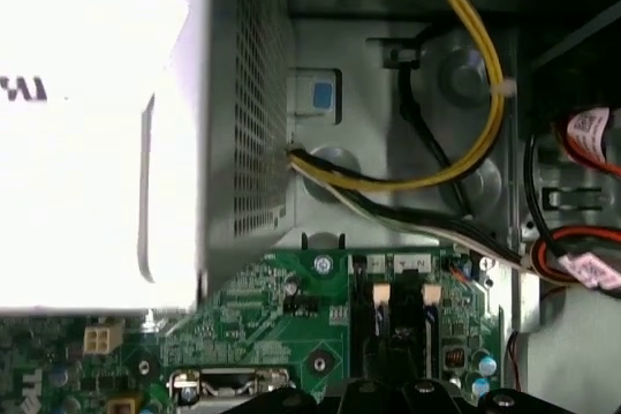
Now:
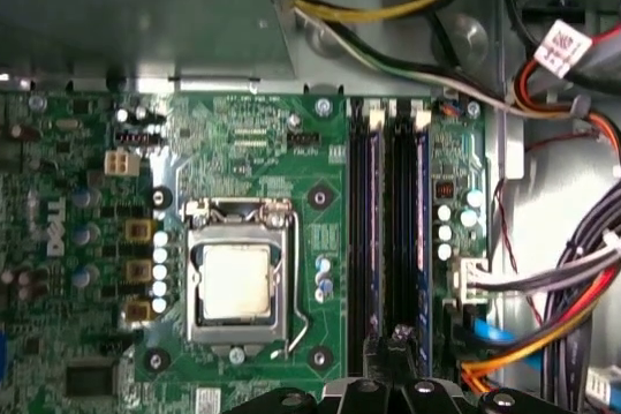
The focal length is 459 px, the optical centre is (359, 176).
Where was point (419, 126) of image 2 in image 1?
[428, 301]
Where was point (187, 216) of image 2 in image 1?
[175, 389]
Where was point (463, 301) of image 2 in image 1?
out of view
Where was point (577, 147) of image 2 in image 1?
hidden
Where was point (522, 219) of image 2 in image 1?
[537, 369]
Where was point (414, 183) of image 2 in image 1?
[421, 355]
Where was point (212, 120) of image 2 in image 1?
hidden
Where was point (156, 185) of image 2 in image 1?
[141, 353]
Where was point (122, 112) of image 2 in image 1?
hidden
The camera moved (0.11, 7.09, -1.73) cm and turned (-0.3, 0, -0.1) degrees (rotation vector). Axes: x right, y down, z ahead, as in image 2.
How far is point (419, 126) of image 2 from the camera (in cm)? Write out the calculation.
In image 1: (428, 301)
Lens distortion: small
Without the rotation = (428, 301) rotated by (0.3, 0, 0.1) degrees = (428, 299)
Shift in y = 299 − 126 = 173 px
Pixels from centre = 299 − 176 = 123 px
Depth = (focal length × move down − pixels from centre × move ahead) / shift = (459 × 7.09 − 123 × (-1.73)) / 173 = (3254.31 − (-212.79)) / 173 = 3467.1 / 173 = 20.0 cm
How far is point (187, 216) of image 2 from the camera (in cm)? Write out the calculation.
In image 1: (175, 389)
Lens distortion: small
Without the rotation = (175, 389) rotated by (0.3, 0, 0.1) degrees = (175, 386)
Shift in y = 386 − 216 = 170 px
Pixels from centre = 386 − 176 = 210 px
Depth = (focal length × move down − pixels from centre × move ahead) / shift = (459 × 7.09 − 210 × (-1.73)) / 170 = (3254.31 − (-363.3)) / 170 = 3617.61 / 170 = 21.3 cm
